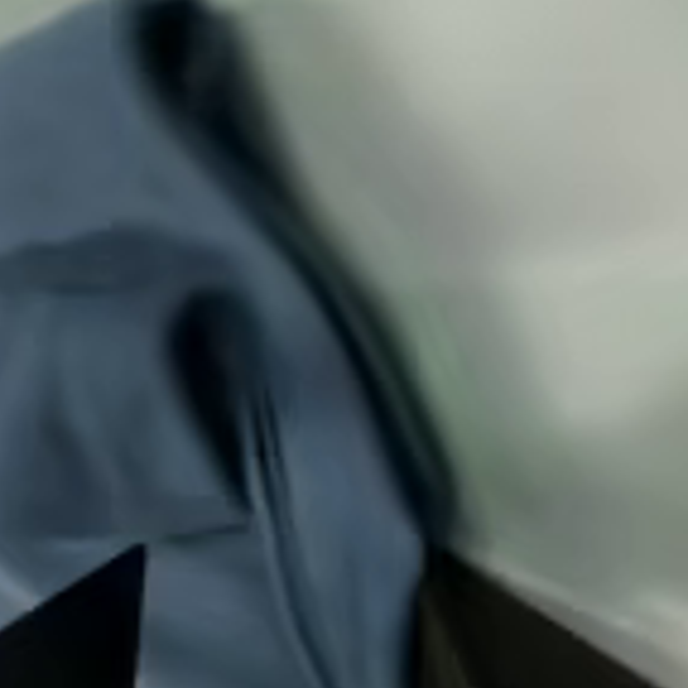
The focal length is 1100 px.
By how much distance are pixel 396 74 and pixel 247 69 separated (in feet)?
0.084

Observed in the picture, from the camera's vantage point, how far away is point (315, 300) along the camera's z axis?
163 millimetres

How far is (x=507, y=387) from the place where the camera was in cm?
15.5

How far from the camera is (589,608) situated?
0.554ft

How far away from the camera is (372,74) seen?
141 mm

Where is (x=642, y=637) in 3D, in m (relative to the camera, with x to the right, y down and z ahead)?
(0.044, 0.043, 0.165)

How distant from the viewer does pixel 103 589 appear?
0.166 meters

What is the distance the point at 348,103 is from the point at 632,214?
0.040 metres

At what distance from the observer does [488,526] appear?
174 mm

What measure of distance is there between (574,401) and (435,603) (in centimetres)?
4.5

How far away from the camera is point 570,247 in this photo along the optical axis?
13.6cm

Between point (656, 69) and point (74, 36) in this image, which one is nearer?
point (656, 69)

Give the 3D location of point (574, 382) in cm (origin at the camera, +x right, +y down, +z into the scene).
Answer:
(3.0, 0.5, 14.7)

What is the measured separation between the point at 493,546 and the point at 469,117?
0.072 meters

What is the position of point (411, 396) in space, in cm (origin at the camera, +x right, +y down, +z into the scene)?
(1.0, 0.8, 16.8)

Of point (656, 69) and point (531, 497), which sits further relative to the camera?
point (531, 497)

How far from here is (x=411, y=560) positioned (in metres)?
0.176

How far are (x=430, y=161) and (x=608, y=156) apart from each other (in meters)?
0.025

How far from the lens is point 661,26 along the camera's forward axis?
0.374 feet
